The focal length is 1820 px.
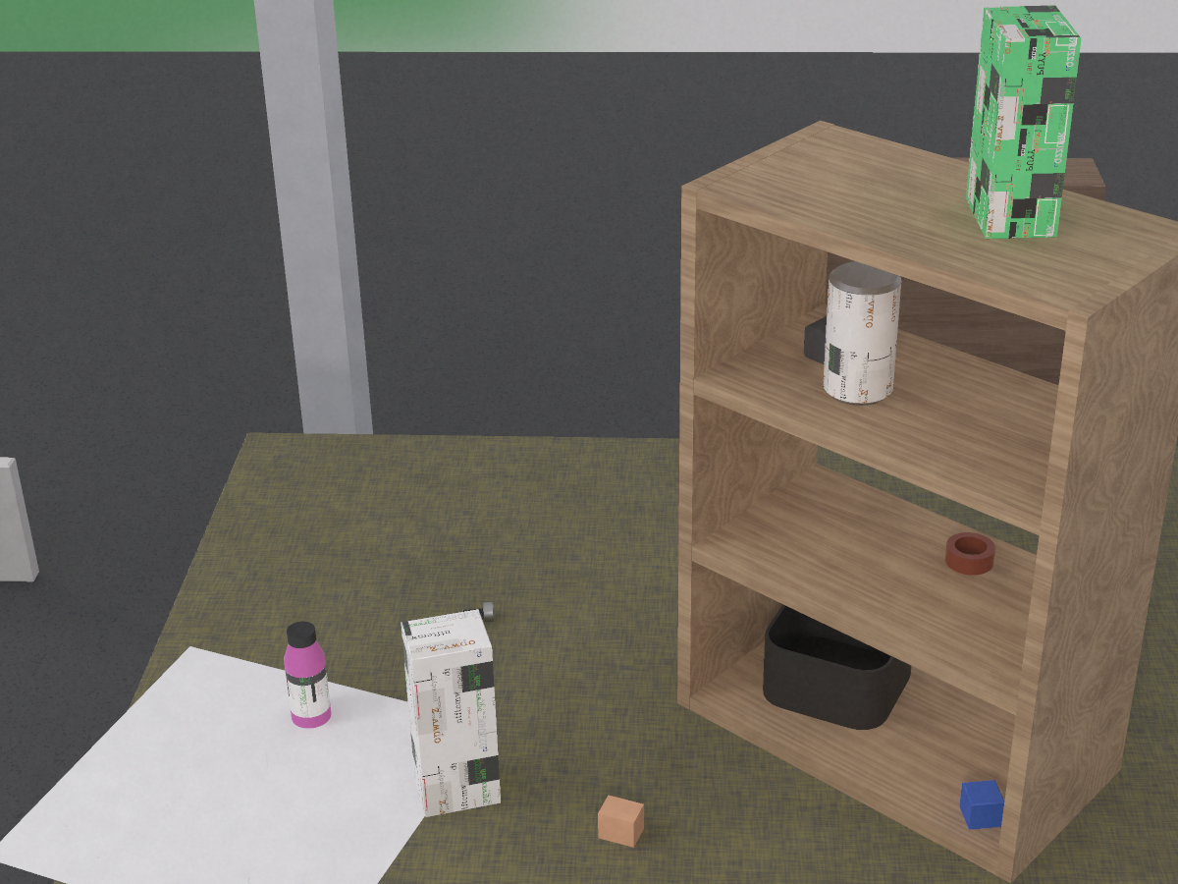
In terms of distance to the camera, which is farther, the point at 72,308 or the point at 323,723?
the point at 72,308

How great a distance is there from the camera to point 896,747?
6.165ft

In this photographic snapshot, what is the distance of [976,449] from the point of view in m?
1.634

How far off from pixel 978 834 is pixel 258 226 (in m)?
3.517

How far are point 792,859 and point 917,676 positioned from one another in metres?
0.307

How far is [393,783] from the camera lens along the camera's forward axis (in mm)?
1872

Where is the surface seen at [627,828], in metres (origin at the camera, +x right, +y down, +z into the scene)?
(0.038, 0.378, 1.775)

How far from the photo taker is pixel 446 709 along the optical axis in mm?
1765

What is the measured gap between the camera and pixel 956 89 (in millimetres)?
5708

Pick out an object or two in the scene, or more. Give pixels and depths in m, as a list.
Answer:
- bottle (306,677): 1.915 m
- bolt (486,611): 2.095 m

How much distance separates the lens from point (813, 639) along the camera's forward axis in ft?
6.676

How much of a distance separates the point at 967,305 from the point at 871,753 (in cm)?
163.6

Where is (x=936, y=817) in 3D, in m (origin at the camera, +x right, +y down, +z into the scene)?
(0.342, 0.370, 1.789)

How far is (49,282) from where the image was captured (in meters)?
4.626

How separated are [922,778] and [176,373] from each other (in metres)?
2.731

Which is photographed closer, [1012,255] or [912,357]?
[1012,255]

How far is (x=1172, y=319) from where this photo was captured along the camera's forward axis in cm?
155.9

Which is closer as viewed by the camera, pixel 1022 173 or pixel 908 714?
pixel 1022 173
